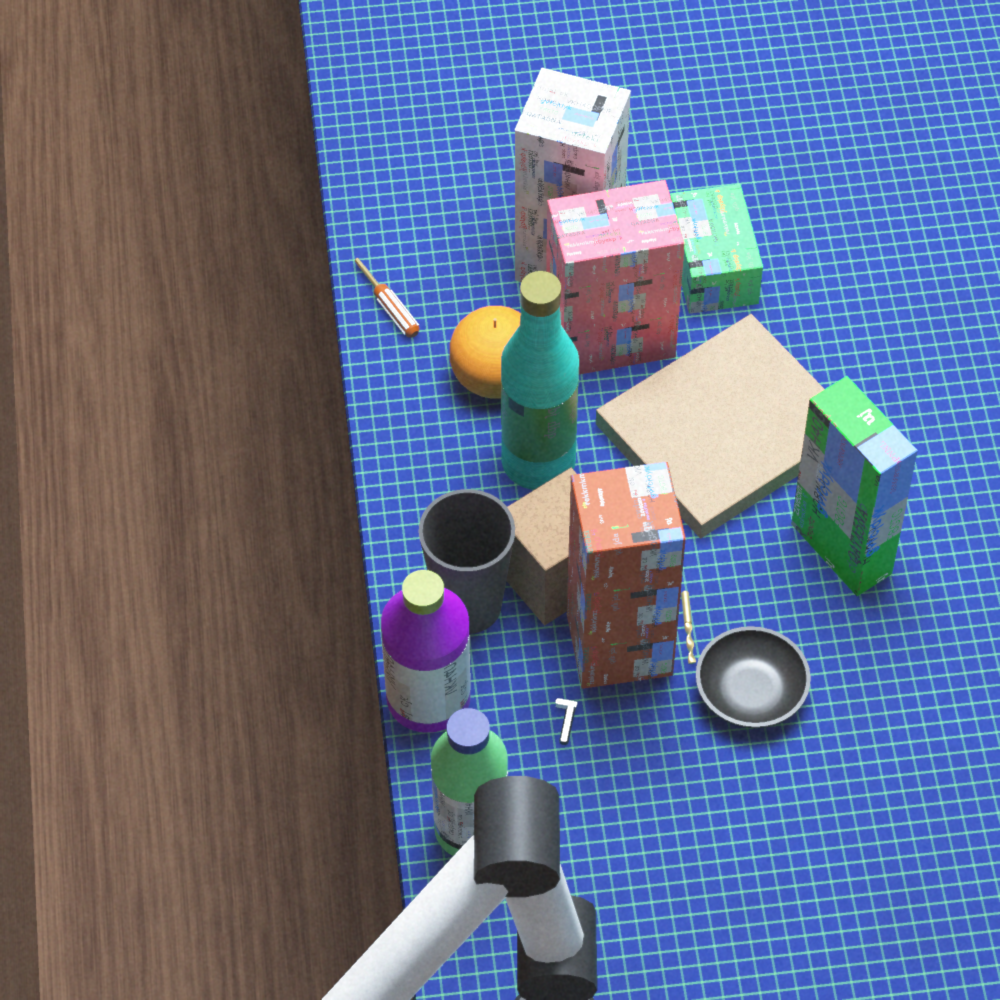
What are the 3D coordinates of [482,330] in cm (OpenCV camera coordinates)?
(-1.4, -13.6, 238.0)

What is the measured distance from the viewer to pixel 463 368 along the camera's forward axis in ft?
7.830

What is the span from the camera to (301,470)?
10.785 feet

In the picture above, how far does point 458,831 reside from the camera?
2166 mm

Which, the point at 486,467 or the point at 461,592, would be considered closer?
the point at 461,592

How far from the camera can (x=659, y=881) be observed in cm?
219.3

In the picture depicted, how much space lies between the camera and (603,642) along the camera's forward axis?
2225 mm

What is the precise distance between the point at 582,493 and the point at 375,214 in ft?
1.600

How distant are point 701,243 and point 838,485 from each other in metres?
0.297

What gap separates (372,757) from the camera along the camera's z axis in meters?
3.094

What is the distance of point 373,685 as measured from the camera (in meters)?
3.140

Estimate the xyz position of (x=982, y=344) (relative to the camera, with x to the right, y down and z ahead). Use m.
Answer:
(0.399, -0.129, 2.455)

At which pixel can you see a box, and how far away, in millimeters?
(564, 154), 2331 millimeters

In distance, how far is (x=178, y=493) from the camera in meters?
3.272

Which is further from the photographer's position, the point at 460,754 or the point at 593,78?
the point at 593,78

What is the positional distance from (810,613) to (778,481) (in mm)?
117

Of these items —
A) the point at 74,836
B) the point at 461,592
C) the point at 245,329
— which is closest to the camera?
the point at 461,592

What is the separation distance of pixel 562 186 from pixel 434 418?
0.217 metres
